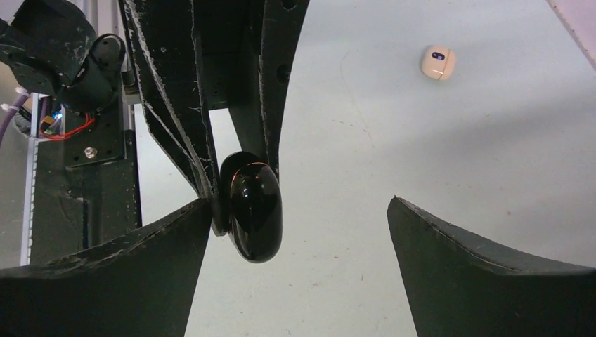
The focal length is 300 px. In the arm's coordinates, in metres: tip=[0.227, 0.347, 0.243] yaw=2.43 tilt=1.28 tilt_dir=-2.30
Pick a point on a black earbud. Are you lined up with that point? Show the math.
Black earbud: pixel (249, 191)
Spot straight below the gripper: (289, 258)
Gap right in the image ~ -0.023 m
Gap up in the image ~ 0.001 m
Image right, in the arm's axes = (cos(yaw), sin(yaw)) = (cos(2.43), sin(2.43)) = (-0.757, 0.653)
Image up, in the arm's axes = (-sin(yaw), cos(yaw)) = (-0.653, -0.757)
Move = gap right * image right + gap up * image up = -0.023 * (-0.757, 0.653) + 0.001 * (-0.653, -0.757) = (0.017, -0.016) m
Goal = tip + move = (0.227, 0.347) + (0.017, -0.016) = (0.244, 0.331) m
Length of the move = sqrt(0.017**2 + (-0.016)**2) = 0.023 m
Lined up (within 0.02 m)? 0.023 >= 0.02, so no
